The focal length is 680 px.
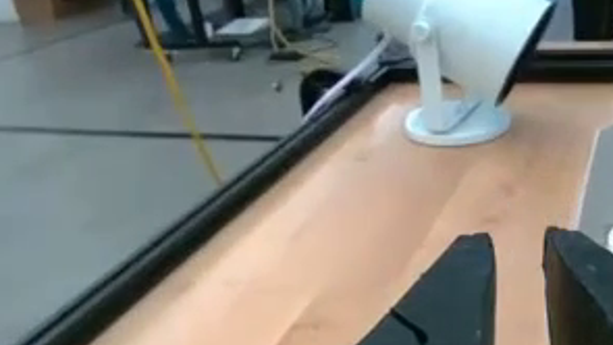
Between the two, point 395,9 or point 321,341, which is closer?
point 321,341

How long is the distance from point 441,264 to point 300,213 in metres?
0.457

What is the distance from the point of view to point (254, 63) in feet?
13.144

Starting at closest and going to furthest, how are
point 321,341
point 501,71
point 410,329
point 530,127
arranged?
point 410,329
point 321,341
point 501,71
point 530,127

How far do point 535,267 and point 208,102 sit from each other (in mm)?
3117

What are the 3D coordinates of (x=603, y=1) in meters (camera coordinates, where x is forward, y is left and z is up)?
(1.038, -0.493, 0.286)

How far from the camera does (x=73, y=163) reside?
3.064 meters

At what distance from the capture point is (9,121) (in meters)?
3.767

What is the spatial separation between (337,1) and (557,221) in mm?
4141

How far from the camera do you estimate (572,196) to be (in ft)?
1.600

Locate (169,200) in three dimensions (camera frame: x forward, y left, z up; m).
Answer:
(2.570, 0.470, -0.096)

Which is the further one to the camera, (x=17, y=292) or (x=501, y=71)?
(x=17, y=292)

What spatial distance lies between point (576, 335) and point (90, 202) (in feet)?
8.901

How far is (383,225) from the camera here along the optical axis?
1.649 feet

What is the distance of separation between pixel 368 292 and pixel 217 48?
13.474 feet

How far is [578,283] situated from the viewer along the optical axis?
79 millimetres

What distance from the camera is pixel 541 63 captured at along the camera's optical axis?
745 millimetres

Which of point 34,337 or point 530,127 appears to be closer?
point 34,337

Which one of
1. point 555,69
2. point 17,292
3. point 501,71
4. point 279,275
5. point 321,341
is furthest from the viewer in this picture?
point 17,292

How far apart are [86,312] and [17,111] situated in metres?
3.732

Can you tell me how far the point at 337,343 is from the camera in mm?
389

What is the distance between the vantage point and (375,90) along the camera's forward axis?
0.768 m

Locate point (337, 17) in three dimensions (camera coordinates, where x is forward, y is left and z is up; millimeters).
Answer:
(4457, -215, 1024)
